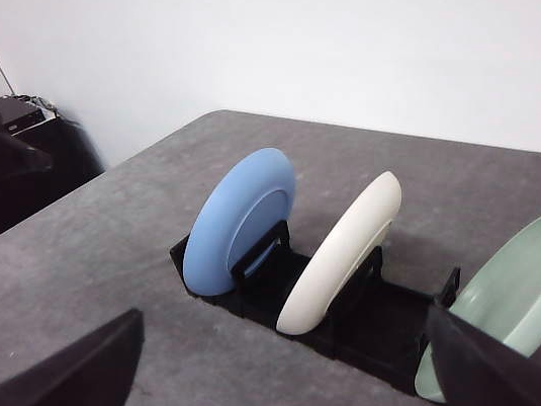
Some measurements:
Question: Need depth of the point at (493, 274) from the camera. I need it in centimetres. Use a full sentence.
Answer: In this image, the depth of the point at (493, 274) is roughly 45.4 cm.

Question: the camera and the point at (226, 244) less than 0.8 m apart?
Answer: yes

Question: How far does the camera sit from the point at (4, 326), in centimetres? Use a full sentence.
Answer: The camera is separated from the point at (4, 326) by 64.8 cm.

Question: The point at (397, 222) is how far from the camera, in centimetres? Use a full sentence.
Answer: Looking through the camera, the point at (397, 222) is about 64.7 cm away.

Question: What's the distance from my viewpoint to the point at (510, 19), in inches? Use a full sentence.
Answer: The estimated depth of the point at (510, 19) from the camera is 25.2 in.

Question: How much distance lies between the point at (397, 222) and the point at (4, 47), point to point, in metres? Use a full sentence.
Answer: From the point at (397, 222) to the point at (4, 47) it is 1.741 m.

